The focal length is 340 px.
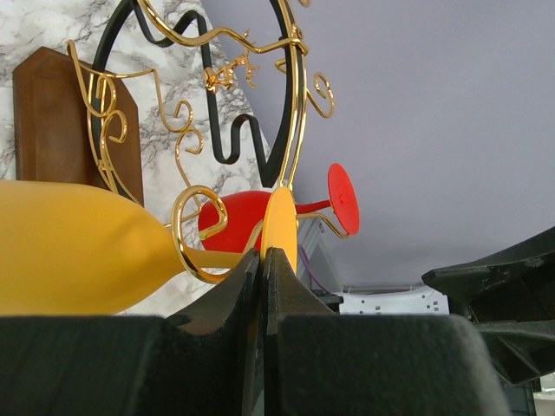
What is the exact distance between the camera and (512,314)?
0.285 m

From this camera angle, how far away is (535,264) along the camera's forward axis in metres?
0.278

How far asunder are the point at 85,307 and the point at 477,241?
77.7cm

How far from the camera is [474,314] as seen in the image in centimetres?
30.7

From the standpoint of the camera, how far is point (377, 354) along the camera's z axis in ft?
0.105

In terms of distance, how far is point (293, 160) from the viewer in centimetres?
26.4

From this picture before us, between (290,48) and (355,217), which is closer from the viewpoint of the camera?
(290,48)

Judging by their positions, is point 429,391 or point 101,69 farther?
point 101,69

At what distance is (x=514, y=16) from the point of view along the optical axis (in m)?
0.483

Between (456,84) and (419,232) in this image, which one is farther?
(419,232)

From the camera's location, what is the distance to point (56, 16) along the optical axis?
15.42 inches

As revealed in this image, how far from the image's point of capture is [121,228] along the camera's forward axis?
0.134m

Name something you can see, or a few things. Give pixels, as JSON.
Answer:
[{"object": "gold curl", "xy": [186, 238]}]

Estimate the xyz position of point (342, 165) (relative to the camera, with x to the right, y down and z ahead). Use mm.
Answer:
(134, -102, 735)

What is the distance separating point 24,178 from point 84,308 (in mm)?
286

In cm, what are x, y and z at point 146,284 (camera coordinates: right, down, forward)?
(-5.6, 3.0, 14.1)

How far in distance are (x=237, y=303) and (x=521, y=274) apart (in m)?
0.296

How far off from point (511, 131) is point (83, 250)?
66.1cm
